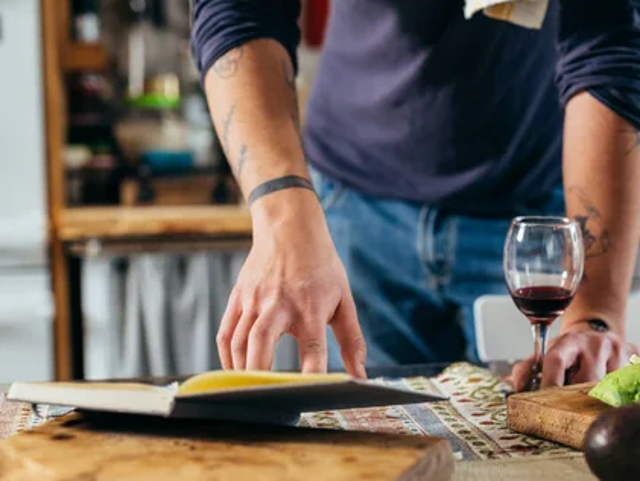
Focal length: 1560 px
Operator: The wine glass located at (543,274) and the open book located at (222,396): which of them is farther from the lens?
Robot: The wine glass
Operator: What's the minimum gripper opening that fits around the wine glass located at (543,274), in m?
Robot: About 0.073 meters
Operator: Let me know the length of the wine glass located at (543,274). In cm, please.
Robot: About 16.2 centimeters
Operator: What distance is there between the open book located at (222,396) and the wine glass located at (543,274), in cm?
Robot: About 36.0 centimeters
